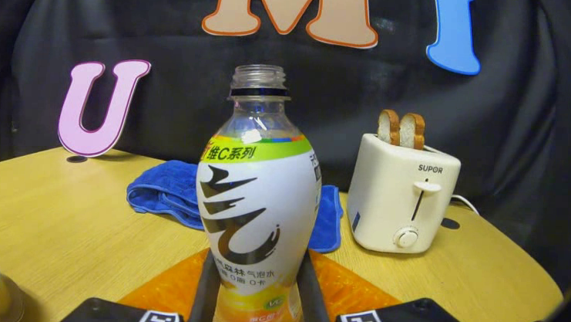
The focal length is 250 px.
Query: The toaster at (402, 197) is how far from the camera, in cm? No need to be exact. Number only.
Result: 27
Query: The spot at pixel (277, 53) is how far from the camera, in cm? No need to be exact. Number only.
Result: 44
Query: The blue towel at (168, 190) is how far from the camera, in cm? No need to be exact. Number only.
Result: 33
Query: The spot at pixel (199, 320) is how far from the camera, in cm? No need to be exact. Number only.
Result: 7
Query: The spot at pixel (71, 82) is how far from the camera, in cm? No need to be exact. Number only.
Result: 44
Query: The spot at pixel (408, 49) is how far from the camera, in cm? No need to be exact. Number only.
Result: 42
